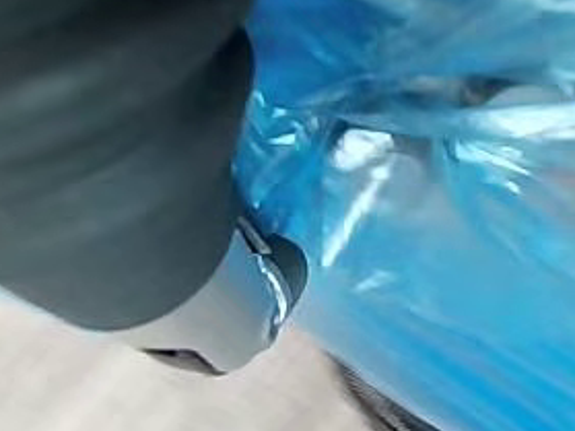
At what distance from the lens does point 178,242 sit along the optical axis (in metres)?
0.079

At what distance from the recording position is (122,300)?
0.083m

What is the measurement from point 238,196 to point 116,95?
3.4 centimetres

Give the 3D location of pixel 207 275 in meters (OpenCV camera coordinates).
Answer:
(-0.011, 0.008, 0.088)

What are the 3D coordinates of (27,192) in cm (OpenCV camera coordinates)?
(-2.6, -0.2, 6.5)

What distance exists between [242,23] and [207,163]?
17mm

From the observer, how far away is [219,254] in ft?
0.286

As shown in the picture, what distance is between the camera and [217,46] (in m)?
0.062

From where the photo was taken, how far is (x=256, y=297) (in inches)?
4.04

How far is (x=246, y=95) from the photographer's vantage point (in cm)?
7.4

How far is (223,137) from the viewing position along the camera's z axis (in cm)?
7.3

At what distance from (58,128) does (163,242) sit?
2.3cm

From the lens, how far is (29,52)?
0.169ft

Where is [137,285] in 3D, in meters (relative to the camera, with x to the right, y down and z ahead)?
(-0.019, 0.009, 0.082)

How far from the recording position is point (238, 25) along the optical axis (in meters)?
0.066

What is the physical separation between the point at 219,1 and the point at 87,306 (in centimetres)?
4.4
